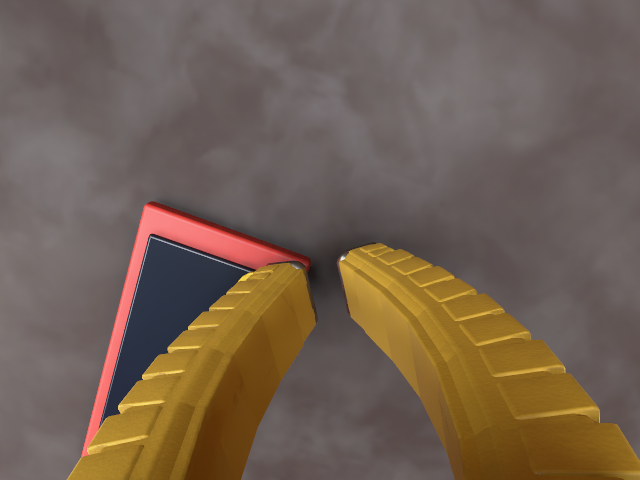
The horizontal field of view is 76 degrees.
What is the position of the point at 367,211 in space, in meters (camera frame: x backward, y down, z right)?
(-0.179, -0.012, 0.021)

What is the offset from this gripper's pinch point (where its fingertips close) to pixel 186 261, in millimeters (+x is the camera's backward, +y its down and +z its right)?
(-8, -10, -60)

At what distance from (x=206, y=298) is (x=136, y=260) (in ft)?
0.113

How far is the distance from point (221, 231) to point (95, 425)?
12.5cm

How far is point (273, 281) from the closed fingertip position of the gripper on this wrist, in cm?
2.8

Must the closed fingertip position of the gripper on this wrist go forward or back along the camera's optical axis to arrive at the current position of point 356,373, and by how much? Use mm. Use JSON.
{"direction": "forward", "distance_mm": 38}

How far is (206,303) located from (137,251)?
37mm

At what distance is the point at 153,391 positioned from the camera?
0.097 metres

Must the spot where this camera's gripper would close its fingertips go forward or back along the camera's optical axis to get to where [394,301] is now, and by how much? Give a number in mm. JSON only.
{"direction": "back", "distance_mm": 50}

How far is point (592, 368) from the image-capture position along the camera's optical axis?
20.3cm

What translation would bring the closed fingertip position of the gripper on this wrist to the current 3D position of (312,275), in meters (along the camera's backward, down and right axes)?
(-0.022, -0.003, -0.006)

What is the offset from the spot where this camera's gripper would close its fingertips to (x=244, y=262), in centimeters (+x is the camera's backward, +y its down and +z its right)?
(-1.2, -1.0, -3.6)

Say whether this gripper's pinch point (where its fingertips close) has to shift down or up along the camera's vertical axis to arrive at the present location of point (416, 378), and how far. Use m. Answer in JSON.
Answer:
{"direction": "down", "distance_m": 0.019}

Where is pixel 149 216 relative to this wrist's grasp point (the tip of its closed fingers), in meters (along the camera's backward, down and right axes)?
(-0.005, -0.029, -0.075)

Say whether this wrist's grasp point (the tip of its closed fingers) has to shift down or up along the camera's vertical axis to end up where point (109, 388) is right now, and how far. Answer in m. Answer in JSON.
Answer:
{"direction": "down", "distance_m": 0.052}

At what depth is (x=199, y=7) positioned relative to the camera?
0.508 feet

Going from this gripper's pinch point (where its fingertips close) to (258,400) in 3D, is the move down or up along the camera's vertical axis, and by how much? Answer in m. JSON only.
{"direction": "down", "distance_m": 0.027}

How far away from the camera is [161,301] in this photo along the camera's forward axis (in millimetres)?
182

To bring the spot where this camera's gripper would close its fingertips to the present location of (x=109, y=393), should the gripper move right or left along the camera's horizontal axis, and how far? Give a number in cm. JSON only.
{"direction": "left", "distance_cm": 10.4}

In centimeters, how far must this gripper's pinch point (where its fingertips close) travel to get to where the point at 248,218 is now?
4.7
